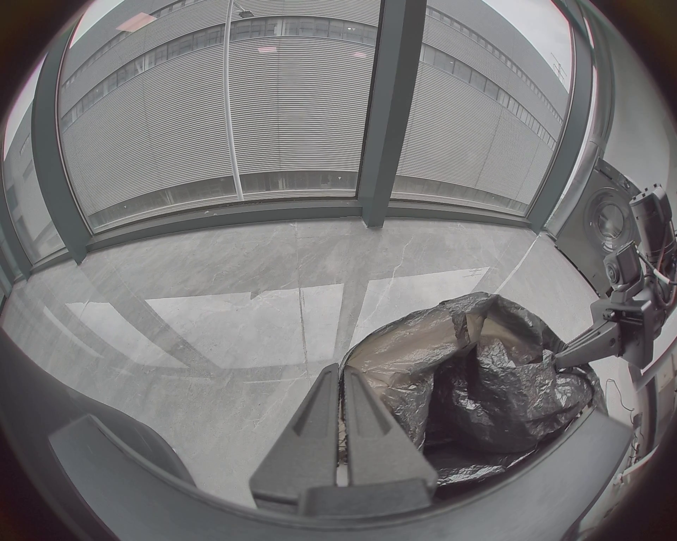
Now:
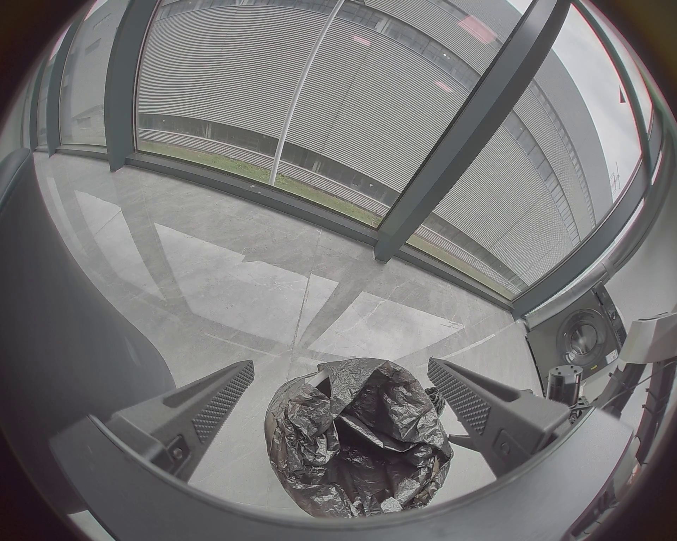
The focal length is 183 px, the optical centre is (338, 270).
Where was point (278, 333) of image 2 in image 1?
[282, 356]
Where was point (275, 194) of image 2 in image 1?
[232, 209]
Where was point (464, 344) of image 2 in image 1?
[505, 274]
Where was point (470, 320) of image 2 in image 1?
[498, 249]
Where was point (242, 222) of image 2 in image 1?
[206, 251]
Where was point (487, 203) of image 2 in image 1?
[455, 119]
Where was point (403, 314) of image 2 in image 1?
[427, 271]
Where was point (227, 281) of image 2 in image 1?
[204, 319]
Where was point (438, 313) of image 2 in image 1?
[464, 255]
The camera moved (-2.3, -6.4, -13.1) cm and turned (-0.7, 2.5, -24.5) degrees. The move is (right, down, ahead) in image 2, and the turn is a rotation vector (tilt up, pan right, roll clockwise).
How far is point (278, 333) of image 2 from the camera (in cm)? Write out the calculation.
Match in image 1: (282, 356)
Lens distortion: too large to triangulate
Depth by eye: about 44.8 cm
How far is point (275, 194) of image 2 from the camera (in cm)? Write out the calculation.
Match in image 1: (232, 209)
Lens distortion: too large to triangulate
Depth by eye: about 72.9 cm
